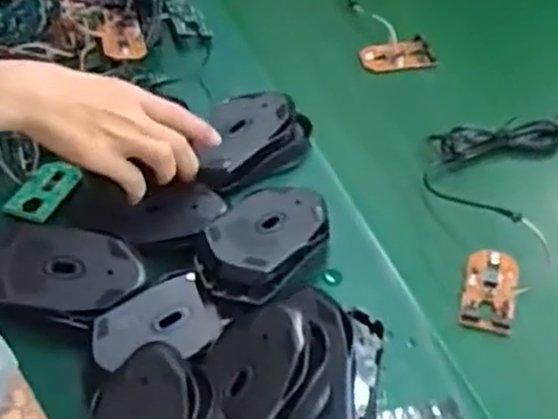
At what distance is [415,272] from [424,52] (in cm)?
23.7

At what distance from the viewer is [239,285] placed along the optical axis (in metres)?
0.530

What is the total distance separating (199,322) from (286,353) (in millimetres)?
85

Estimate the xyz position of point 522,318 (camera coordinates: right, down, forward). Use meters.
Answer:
(0.173, 0.077, 0.556)

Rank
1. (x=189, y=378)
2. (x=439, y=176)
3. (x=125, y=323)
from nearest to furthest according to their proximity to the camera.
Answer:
(x=189, y=378), (x=125, y=323), (x=439, y=176)

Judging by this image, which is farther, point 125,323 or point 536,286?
point 536,286

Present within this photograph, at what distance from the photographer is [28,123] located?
0.524 meters

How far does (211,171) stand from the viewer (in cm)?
61.8

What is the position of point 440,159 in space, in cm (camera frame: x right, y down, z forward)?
(13.6, -4.2, 65.6)

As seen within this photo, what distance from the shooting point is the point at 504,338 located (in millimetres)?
550

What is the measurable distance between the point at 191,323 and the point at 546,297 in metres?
0.256

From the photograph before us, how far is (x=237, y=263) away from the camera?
20.86 inches

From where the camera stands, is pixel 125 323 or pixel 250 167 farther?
pixel 250 167

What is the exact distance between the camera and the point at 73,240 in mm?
548

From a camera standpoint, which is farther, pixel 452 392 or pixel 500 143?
pixel 500 143

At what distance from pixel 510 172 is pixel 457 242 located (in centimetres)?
8.5

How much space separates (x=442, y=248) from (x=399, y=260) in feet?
0.118

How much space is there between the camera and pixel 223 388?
478 mm

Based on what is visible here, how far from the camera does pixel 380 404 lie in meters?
0.505

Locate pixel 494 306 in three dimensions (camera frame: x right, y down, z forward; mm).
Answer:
(153, 69, 558)

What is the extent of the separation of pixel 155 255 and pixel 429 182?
0.745ft

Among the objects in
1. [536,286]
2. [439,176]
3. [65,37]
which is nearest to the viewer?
[536,286]

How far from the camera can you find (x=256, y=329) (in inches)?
19.23
